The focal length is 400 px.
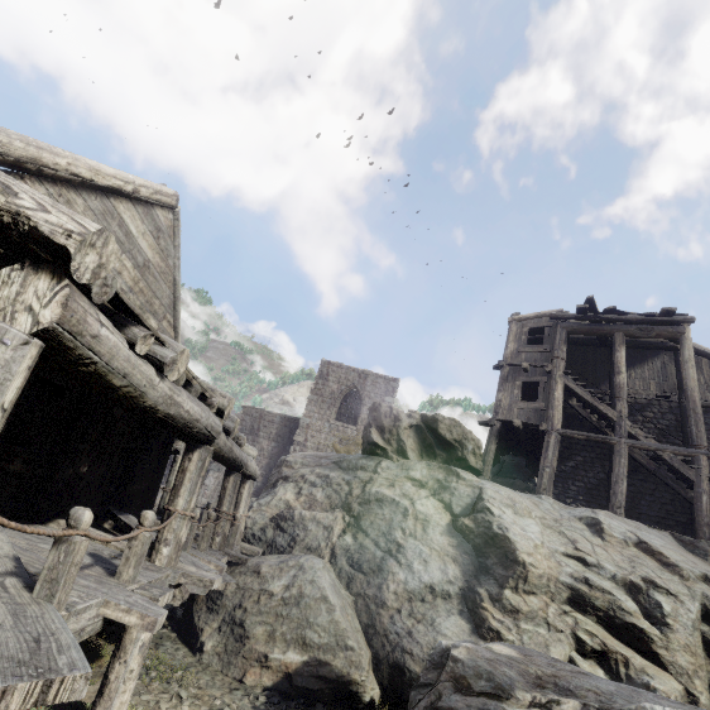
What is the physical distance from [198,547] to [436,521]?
590 cm

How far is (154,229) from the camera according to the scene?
7.89m

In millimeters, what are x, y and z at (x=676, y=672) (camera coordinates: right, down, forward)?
(6455, 6359, 8145)

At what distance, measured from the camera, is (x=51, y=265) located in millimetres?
2925

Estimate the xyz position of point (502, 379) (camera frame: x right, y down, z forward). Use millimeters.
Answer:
(6693, 1114, 18170)

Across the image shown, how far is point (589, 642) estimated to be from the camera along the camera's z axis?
840 centimetres

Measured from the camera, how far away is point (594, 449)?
17.2 metres

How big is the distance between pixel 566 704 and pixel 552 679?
578mm

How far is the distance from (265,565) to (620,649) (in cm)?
774

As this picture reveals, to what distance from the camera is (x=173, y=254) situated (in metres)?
8.80

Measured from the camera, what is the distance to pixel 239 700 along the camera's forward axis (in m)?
7.45

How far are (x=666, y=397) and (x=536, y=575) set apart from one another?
40.7ft

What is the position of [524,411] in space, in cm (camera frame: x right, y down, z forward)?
(728, 240, 1715)

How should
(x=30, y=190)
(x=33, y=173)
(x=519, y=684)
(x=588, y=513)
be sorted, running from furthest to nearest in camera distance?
(x=588, y=513) > (x=33, y=173) > (x=519, y=684) > (x=30, y=190)

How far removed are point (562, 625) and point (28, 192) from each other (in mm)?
11287

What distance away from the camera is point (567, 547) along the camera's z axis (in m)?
9.99

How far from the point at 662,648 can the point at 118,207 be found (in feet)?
43.9

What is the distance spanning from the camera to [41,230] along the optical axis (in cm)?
282

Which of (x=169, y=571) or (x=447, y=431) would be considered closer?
(x=169, y=571)

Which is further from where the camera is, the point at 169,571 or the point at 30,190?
the point at 169,571

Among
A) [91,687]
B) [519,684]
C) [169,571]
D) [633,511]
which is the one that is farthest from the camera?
[633,511]

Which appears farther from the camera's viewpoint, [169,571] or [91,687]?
[91,687]

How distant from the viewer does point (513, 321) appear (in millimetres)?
19404
